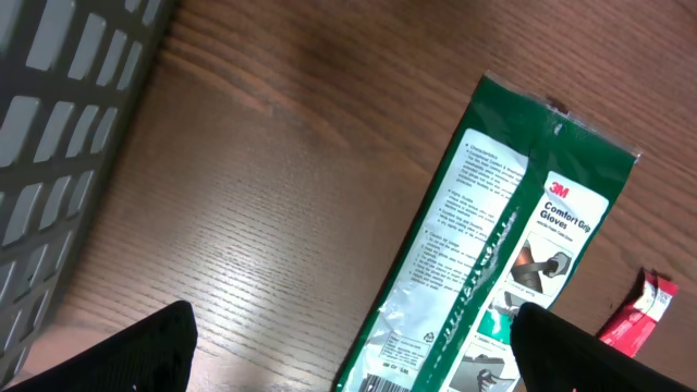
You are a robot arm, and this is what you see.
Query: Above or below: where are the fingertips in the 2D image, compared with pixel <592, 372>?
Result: above
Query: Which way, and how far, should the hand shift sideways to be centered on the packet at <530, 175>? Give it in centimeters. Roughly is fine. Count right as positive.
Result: 13
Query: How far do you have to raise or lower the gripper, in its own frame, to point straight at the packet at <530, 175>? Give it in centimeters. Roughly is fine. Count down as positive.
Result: 3
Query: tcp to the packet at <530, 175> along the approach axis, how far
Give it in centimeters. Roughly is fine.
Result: 17
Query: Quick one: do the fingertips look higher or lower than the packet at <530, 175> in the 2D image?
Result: lower
